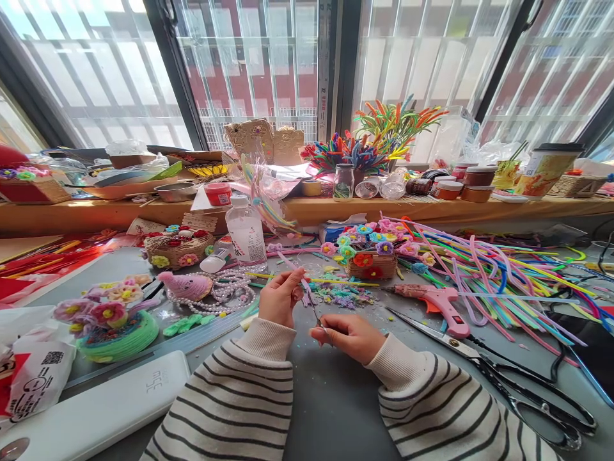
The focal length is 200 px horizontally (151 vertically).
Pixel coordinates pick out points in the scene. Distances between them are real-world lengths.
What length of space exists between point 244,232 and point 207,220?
8.39 inches

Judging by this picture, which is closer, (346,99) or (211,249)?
(211,249)

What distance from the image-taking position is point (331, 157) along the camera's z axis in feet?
1.928

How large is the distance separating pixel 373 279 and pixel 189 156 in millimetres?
961

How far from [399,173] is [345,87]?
1.860ft

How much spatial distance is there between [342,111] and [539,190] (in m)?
0.840

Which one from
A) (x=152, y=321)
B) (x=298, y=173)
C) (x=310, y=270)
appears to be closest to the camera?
(x=152, y=321)

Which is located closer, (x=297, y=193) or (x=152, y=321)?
(x=152, y=321)

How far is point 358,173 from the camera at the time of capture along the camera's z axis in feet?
2.050

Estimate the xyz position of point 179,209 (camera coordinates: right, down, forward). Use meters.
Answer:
(-0.354, -0.079, 0.576)

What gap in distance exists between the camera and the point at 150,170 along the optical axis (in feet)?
1.987

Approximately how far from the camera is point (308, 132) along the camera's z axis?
3.361ft

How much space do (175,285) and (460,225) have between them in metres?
0.765

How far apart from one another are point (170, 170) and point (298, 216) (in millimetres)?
450

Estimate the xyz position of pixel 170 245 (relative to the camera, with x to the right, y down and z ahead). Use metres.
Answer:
(-0.283, 0.040, 0.432)

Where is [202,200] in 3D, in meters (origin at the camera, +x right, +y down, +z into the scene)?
(-0.271, -0.104, 0.535)

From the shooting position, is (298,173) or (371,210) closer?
(371,210)

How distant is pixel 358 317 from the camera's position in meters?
0.256

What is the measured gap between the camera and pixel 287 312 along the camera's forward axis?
10.28 inches

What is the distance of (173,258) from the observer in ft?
1.426

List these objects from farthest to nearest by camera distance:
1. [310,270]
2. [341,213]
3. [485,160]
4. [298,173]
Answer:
1. [485,160]
2. [298,173]
3. [341,213]
4. [310,270]

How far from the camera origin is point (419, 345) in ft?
0.937

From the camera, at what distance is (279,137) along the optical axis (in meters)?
1.014
